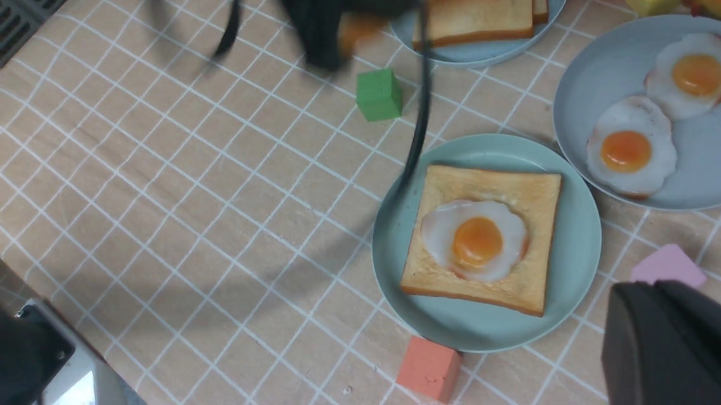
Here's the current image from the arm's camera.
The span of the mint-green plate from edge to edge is 18.6 centimeters.
